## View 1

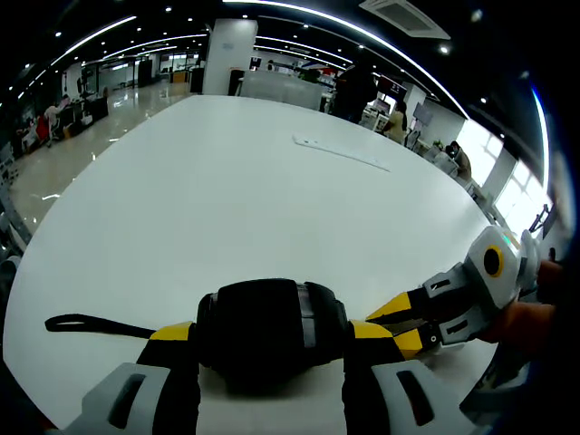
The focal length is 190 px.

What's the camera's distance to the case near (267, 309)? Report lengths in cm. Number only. 7.5
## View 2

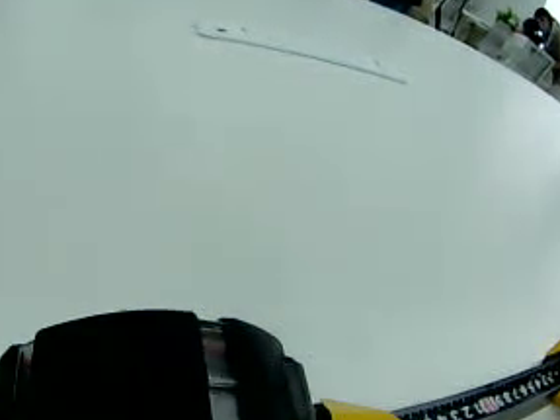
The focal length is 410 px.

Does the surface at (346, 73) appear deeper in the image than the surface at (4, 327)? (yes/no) Yes.
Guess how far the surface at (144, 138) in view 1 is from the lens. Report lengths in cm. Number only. 31.5
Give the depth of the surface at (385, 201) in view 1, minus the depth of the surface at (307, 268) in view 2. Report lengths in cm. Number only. 11.1
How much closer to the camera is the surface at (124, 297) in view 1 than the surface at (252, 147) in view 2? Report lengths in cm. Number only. 16.8
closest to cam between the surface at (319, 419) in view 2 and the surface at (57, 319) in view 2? surface at (319, 419) in view 2
